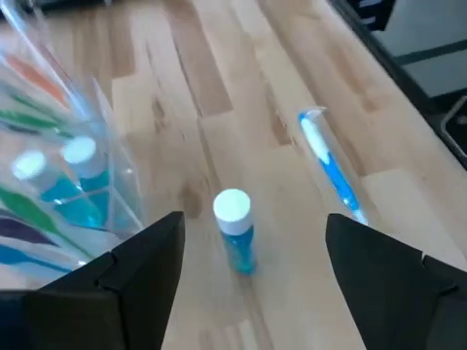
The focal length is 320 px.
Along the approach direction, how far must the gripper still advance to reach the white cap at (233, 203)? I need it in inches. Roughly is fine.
Roughly 3 inches.
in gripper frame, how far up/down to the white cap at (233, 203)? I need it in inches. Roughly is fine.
Down 1 inch.
